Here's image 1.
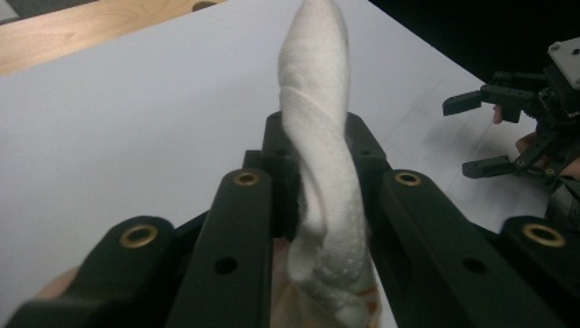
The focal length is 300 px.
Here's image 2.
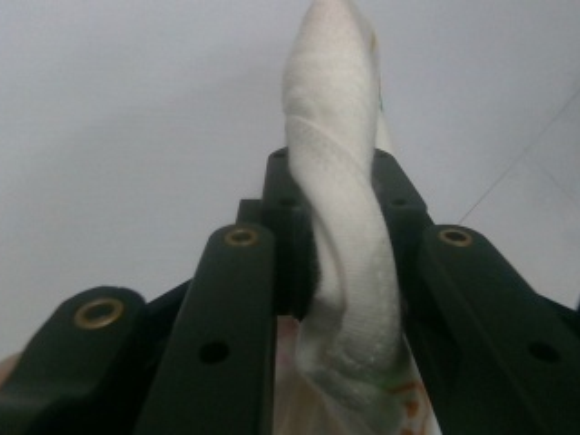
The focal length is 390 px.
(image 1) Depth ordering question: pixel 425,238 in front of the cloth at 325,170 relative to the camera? Yes.
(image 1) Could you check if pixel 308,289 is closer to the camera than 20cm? Yes.
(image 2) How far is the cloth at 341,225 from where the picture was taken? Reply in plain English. It's roughly 8.4cm from the lens.
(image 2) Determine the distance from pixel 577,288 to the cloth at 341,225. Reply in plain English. Looks like 21.2cm.
